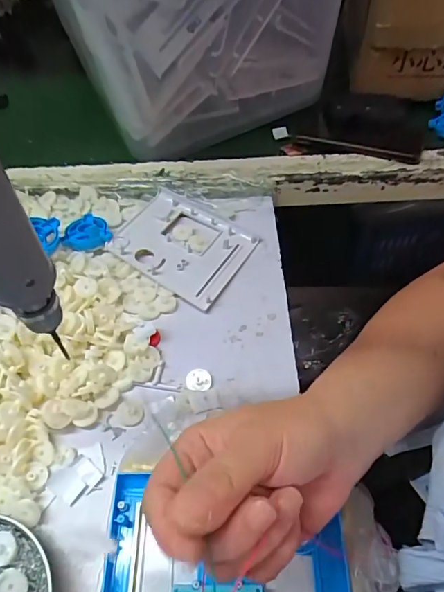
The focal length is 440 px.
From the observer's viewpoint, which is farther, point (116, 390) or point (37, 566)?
point (116, 390)

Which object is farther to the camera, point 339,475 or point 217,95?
point 217,95

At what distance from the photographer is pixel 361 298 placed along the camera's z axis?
3.517ft

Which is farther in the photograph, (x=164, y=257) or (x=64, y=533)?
(x=164, y=257)

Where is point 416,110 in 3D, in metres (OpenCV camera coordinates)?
(0.278, -0.263, 0.642)

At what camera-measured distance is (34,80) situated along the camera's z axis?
820 millimetres

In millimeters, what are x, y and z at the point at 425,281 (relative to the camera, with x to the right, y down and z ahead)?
(174, -12, 374)

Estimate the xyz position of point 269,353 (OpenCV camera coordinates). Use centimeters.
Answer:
(4.7, 5.8, 42.9)

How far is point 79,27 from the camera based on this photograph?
488mm

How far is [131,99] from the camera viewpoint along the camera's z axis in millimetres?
546

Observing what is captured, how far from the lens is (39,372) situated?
1.322 feet

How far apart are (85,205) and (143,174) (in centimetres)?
8.3

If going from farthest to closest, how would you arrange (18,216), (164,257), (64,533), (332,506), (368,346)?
(164,257), (64,533), (368,346), (332,506), (18,216)

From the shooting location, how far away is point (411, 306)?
0.35 m

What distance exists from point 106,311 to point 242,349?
14.2 centimetres

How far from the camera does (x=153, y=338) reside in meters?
0.43

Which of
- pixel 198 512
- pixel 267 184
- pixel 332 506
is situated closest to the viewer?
pixel 198 512

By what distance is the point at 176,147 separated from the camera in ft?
2.04

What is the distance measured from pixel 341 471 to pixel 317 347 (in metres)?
0.62

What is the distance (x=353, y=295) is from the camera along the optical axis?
106.3 centimetres

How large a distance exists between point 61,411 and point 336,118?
1.732 feet

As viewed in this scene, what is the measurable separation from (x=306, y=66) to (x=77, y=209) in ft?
1.26

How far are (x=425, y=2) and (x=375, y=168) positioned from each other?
0.25 meters
